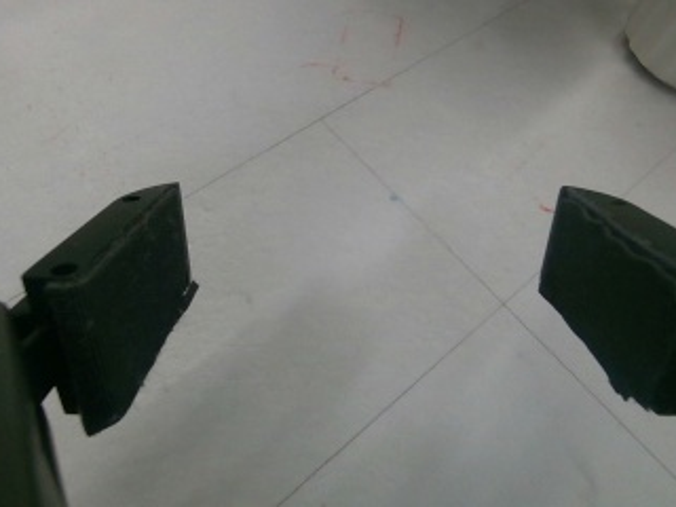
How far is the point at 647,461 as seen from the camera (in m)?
0.13

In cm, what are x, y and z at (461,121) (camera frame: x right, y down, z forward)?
(4.8, -5.2, 17.9)

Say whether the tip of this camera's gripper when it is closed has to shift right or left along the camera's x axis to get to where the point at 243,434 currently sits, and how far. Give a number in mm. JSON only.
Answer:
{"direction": "left", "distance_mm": 30}

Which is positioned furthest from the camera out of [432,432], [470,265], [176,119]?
[176,119]

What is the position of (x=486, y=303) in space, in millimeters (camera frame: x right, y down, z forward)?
(47, 16, 146)

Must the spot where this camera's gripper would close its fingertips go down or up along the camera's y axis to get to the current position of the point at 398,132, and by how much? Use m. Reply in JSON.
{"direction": "up", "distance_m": 0.042}

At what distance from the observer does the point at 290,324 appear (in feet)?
0.46

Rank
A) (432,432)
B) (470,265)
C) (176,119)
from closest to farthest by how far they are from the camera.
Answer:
1. (432,432)
2. (470,265)
3. (176,119)

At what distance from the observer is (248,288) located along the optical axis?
0.14 metres

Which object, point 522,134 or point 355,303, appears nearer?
point 355,303

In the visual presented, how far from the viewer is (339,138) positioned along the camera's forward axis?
0.17 metres

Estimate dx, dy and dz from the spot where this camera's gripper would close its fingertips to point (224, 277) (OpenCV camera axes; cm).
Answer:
(-4.0, 1.2, 3.7)

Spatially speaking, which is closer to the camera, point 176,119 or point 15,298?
point 15,298

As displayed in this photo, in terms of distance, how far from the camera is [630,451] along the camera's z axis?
12.8 cm

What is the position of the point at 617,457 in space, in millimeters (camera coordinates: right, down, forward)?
(78, 57, 127)

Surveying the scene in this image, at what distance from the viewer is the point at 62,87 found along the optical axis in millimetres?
175

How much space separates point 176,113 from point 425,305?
0.381ft

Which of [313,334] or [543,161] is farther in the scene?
[543,161]

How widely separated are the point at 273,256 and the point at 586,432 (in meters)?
0.11

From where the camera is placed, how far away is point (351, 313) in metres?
0.14

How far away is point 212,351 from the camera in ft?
0.44

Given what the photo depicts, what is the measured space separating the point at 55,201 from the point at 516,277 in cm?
15.5

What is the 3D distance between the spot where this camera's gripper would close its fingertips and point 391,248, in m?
0.05

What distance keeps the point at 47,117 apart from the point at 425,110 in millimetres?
142

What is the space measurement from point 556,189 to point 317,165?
3.44 inches

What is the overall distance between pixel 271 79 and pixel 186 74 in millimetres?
34

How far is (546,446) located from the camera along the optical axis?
127 mm
